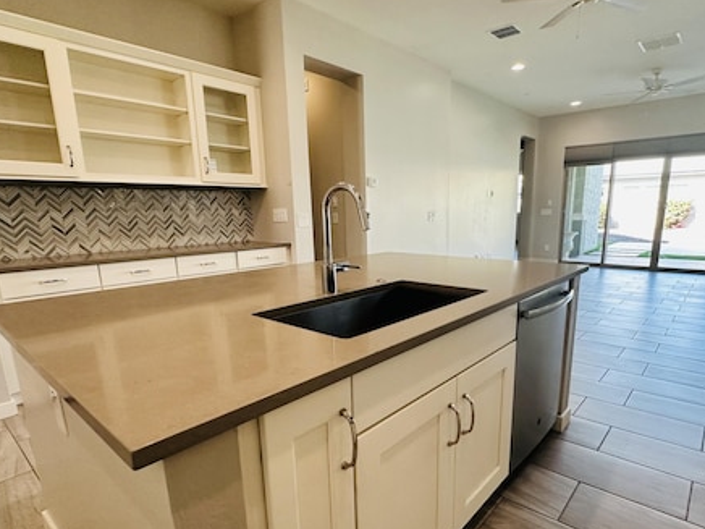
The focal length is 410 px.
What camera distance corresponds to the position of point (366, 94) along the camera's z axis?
13.8 ft

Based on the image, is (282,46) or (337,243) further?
(337,243)

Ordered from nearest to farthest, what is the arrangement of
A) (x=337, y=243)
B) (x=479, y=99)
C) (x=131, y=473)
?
(x=131, y=473), (x=337, y=243), (x=479, y=99)

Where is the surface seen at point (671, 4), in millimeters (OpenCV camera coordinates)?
(2790, -2229, 3598)

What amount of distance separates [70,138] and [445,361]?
2921 millimetres

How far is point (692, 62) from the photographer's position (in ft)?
16.6

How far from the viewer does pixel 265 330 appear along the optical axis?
107 cm

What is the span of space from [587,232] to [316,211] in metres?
6.22

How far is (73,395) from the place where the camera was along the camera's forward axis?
0.72m

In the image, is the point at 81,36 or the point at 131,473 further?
the point at 81,36

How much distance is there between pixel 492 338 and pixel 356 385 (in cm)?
68

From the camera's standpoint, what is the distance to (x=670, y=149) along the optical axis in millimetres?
6933

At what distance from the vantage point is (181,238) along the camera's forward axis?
12.2 ft

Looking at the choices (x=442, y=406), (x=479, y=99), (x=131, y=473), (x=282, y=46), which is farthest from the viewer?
(x=479, y=99)

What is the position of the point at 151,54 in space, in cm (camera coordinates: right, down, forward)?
(-141, -147, 320)

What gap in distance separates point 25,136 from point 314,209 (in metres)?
2.53

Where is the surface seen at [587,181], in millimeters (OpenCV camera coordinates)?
(4697, -1582, 7985)

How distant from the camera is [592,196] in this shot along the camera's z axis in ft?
26.3

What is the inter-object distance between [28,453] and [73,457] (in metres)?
1.46

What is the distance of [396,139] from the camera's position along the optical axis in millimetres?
4581

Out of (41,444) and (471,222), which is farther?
(471,222)

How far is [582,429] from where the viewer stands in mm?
2144

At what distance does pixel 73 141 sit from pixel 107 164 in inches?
16.1
